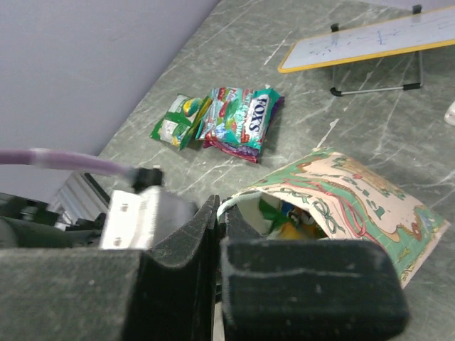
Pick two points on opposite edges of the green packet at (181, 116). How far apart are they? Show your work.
Real size ≈ 11.6 cm
Opposite edges: (167, 141), (193, 97)
Apparent size = √((193 − 167)² + (141 − 97)²) = 51 px
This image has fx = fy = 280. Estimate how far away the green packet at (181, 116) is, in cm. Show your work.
Depth = focal length × real size / apparent size = 280 × 11.6 / 51 = 63.7 cm
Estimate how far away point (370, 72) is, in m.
0.54
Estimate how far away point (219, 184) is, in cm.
58.5
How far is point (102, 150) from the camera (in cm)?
80.3
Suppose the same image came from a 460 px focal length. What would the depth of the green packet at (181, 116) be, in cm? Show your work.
Depth = focal length × real size / apparent size = 460 × 11.6 / 51 = 104.6 cm
